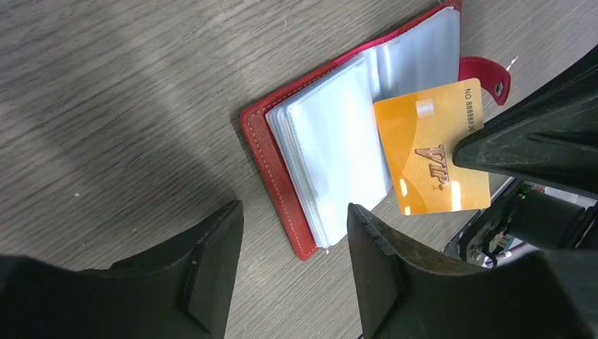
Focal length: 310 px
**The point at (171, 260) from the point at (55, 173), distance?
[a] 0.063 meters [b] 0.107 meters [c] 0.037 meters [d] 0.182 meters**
a

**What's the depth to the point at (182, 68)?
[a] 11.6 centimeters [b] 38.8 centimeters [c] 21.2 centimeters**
a

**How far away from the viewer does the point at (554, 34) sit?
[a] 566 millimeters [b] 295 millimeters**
b

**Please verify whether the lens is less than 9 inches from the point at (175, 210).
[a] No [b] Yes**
b

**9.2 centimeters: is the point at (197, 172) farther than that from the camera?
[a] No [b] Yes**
b

